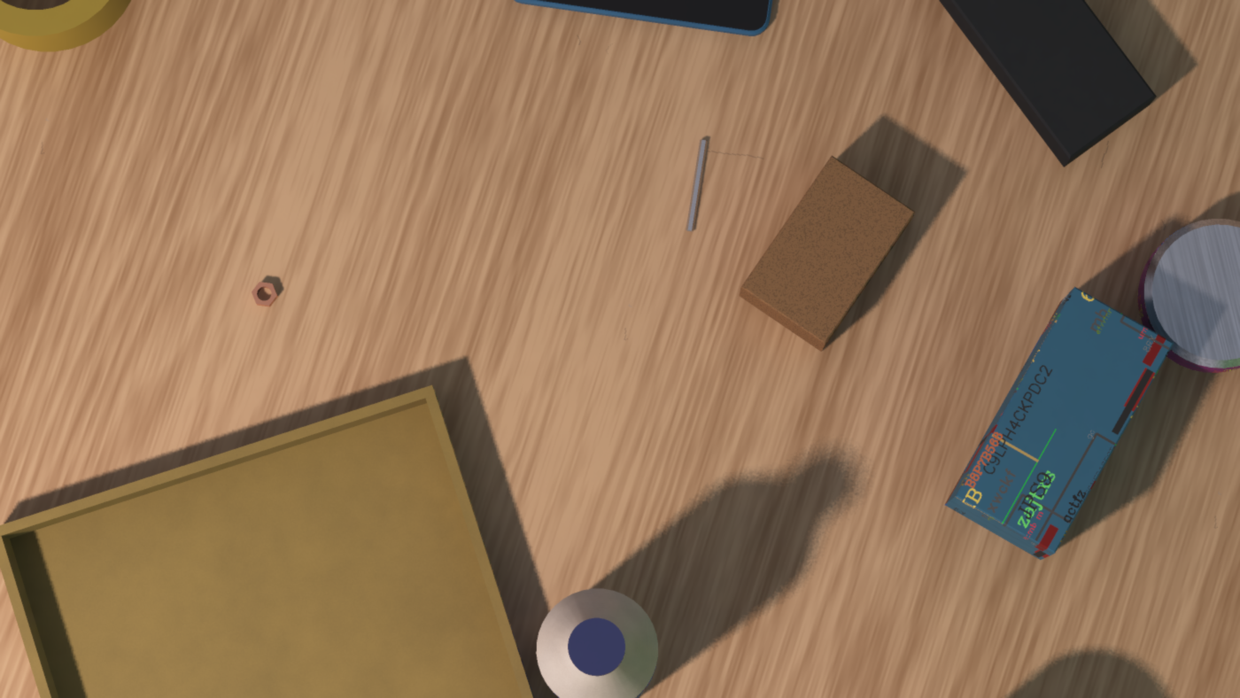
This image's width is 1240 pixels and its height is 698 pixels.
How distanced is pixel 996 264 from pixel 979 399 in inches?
3.08

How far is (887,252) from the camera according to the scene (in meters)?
2.106

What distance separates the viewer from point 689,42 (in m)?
2.161

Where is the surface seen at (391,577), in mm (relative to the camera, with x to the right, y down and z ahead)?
(-130, 130, 2125)

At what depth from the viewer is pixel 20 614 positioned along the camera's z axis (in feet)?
6.874

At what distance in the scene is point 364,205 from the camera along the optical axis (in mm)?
2151

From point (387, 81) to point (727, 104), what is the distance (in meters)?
0.196

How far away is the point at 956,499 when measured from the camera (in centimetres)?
207.1

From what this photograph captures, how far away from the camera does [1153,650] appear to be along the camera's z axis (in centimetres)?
212.3

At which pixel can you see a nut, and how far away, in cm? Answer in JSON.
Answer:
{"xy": [259, 288], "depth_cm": 214.0}

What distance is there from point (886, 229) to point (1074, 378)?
13.7cm

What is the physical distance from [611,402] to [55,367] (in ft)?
1.045

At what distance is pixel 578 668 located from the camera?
6.396ft

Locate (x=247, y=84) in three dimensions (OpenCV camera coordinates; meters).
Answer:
(-0.214, -0.152, 2.159)

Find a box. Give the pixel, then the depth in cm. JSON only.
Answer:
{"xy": [1058, 424], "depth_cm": 206.3}

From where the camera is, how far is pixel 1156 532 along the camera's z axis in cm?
213.0
